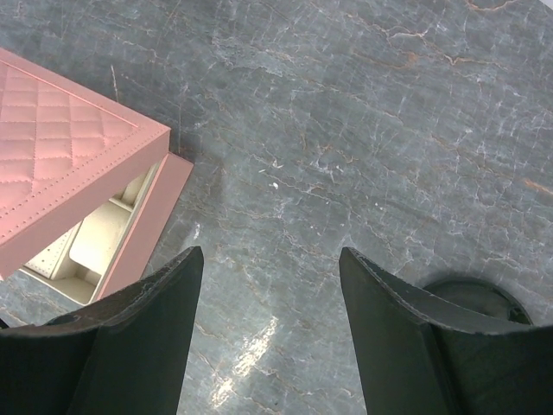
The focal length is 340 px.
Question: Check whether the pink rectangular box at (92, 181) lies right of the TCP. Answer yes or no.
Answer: no

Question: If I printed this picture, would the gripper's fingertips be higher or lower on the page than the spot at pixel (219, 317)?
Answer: higher

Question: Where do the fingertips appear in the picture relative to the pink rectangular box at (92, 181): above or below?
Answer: below

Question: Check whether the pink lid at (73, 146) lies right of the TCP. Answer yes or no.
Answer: no

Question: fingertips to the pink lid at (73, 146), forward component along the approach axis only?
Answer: 0.125 m

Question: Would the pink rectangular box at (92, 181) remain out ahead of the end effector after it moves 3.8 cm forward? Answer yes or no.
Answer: yes

